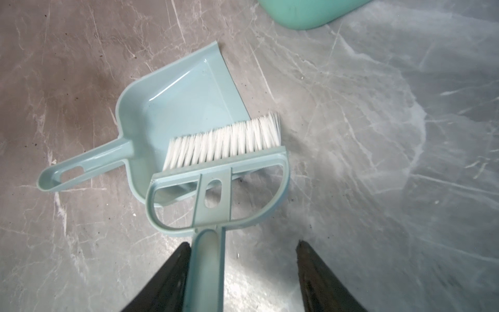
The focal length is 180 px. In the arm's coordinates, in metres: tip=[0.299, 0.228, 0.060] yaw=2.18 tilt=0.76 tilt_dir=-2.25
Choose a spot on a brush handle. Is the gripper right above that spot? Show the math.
Brush handle: at (207, 267)
Going straight down, the gripper lands at: (241, 250)
Error right in the image ~ -0.010 m
Error up in the image ~ -0.003 m
Image right, in the arm's axes = (cos(yaw), sin(yaw)) = (cos(2.18), sin(2.18)) = (-0.572, 0.820)
Image up, in the arm's axes = (-sin(yaw), cos(yaw)) = (-0.820, -0.572)
Move = error right * image right + error up * image up = -0.010 * (-0.572, 0.820) + (-0.003) * (-0.820, -0.572) = (0.008, -0.006) m
Goal = tip + move = (0.299, 0.228) + (0.008, -0.006) = (0.307, 0.222) m
Distance to move = sqrt(0.008**2 + (-0.006)**2) = 0.010 m
Lined up (within 0.02 m)? 0.010 < 0.02, so yes
